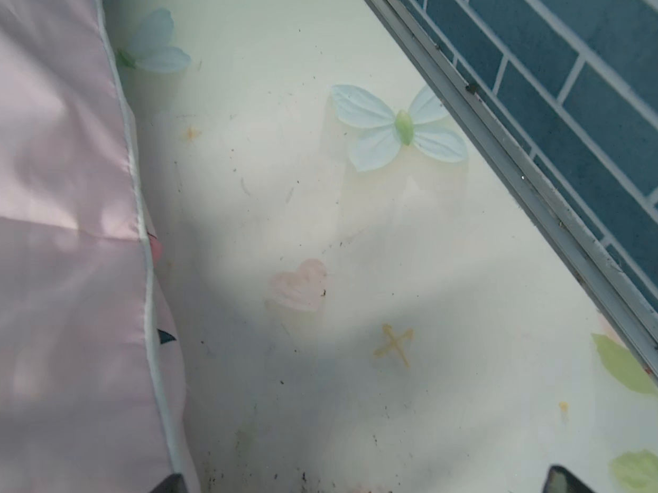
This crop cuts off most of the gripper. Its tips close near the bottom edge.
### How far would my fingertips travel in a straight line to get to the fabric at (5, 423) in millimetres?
107mm.

